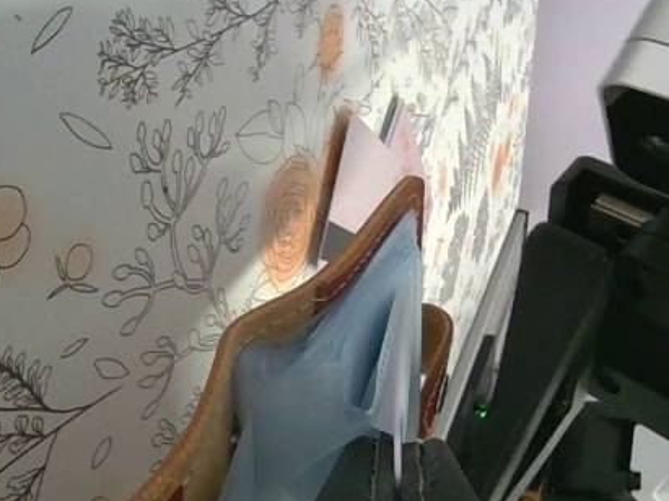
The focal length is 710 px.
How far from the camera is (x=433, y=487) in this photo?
0.077m

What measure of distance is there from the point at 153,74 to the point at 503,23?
1.295ft

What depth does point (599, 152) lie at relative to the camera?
2.375 ft

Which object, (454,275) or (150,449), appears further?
(454,275)

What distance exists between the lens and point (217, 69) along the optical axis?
158 millimetres

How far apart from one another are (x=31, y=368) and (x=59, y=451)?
0.065 feet

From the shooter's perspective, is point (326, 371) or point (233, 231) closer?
point (326, 371)

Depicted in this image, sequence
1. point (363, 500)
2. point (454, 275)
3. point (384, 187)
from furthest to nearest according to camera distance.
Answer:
point (454, 275)
point (384, 187)
point (363, 500)

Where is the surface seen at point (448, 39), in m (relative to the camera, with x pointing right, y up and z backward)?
(0.058, 0.106, -0.346)

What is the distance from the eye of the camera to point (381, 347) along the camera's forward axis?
11.6 centimetres

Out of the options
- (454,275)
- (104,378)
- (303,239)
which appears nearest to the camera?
(104,378)

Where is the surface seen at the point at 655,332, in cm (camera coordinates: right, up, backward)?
(8.2, -2.1, -17.4)

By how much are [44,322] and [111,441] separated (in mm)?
36

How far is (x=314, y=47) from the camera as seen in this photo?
0.666ft

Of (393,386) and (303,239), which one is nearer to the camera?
(393,386)

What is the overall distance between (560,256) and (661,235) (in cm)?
2.5

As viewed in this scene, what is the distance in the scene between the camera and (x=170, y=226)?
153 millimetres

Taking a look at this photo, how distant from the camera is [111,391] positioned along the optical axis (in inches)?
5.70

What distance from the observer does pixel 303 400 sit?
104 mm

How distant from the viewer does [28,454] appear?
0.126m

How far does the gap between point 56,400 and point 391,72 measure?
0.186 meters

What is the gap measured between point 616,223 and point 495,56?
328 mm

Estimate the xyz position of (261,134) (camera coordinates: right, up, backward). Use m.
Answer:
(-0.019, 0.030, -0.183)
